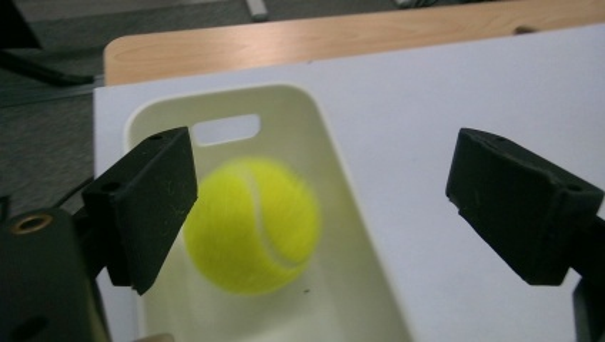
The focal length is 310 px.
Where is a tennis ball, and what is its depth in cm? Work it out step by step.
Pixel: (250, 228)
Endpoints: (229, 289), (277, 163)
Size in pixels = √((277 − 229)² + (289 − 163)²) = 135 px
Real size ≈ 7.2 cm
Depth = focal length × real size / size in pixels = 310 × 7.2 / 135 = 16.5 cm
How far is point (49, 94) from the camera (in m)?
1.098
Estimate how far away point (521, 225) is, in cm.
7.2
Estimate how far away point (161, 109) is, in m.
0.169
